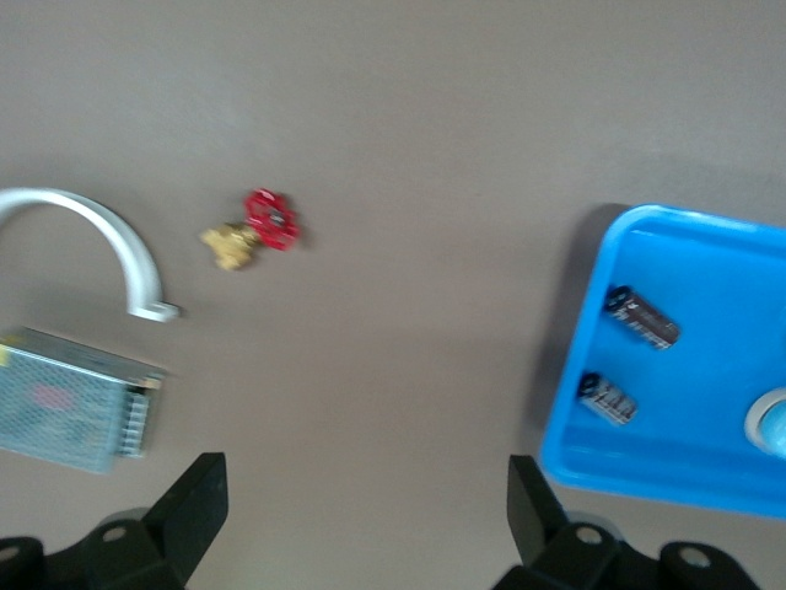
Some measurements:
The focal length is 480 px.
**Turn the picture upside down. Is the dark cylindrical capacitor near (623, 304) now to the right or left of the white curved clamp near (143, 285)?**
left

**If you average the pixel positions of the white curved clamp and the dark cylindrical capacitor, is the result to the left or right of the white curved clamp?**
right

